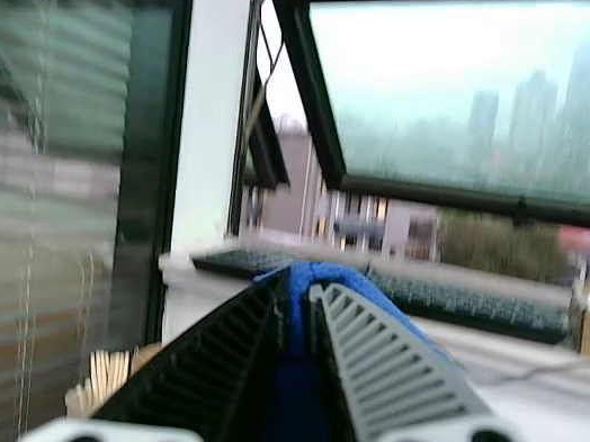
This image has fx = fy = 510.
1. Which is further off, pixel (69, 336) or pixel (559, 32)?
Pixel (69, 336)
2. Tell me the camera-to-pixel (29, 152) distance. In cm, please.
62.9 centimeters
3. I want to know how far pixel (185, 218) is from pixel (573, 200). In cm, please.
59.7 centimeters
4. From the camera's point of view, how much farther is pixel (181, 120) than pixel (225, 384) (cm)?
71.4 centimeters
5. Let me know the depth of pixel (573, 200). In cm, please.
73.8 centimeters
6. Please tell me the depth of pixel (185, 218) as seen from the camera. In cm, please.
84.6 centimeters
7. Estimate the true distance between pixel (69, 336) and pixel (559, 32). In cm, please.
73.2 centimeters
